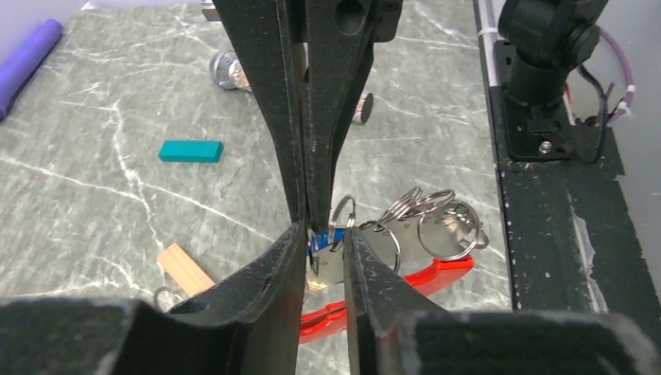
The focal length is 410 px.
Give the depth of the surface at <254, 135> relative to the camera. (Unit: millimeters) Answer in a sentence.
Relative to the camera, the surface at <254, 135> sits at a depth of 517 mm.
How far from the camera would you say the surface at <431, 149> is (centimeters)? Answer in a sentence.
Measured from the camera, the surface at <431, 149> is 47 cm away.
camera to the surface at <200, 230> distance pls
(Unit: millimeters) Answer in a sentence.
Along the camera's viewing axis, the surface at <200, 230> is 448 mm out.
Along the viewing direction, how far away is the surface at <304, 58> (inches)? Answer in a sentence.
The surface at <304, 58> has a depth from the camera of 5 in.
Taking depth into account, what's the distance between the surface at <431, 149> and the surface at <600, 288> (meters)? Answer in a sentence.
The Euclidean distance from the surface at <431, 149> to the surface at <600, 288> measures 0.21 m.
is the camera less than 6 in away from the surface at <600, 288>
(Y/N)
N
